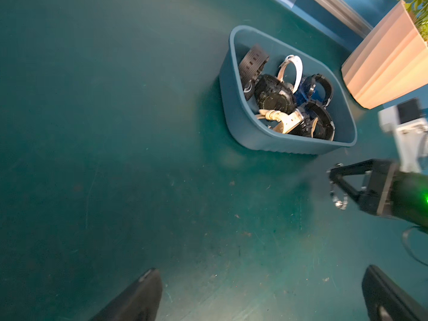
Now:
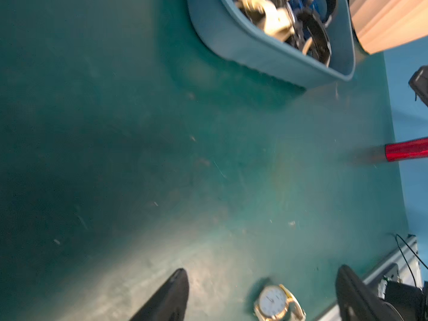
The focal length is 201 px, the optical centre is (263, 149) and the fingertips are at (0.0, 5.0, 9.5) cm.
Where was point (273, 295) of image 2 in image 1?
out of view
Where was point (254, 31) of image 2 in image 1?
[274, 134]
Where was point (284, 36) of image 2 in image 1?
[295, 126]
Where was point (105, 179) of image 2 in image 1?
[182, 260]
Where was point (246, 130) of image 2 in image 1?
[275, 200]
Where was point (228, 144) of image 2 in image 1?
[263, 215]
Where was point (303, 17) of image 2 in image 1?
[309, 105]
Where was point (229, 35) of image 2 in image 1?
[255, 137]
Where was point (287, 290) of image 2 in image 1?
out of view
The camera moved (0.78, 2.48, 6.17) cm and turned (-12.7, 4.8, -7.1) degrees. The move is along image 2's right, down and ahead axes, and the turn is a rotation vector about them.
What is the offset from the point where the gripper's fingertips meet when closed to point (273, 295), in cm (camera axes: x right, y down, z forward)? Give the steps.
Same point in image 1: out of view, so can't triangulate
Estimated depth ≈ 21.0 cm
Right of the camera ≈ 1.1 cm
Down from the camera ≈ 14.3 cm
Offset = (right, down, depth) - fingertips = (1.1, 14.3, 21.0) - (0.0, 5.0, 9.5) = (1.1, 9.3, 11.5) cm
Between the fingers? no
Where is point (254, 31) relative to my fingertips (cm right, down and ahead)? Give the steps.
Same point in image 1: (274, 134)
Lens distortion: small, but non-square pixels can throw off triangulation
Estimated depth ≈ 16.6 cm
Right of the camera ≈ -0.7 cm
Down from the camera ≈ -9.1 cm
Offset = (right, down, depth) - fingertips = (-0.7, -9.1, 16.6) - (0.0, 5.0, 9.5) = (-0.7, -14.1, 7.1) cm
Between the fingers? no
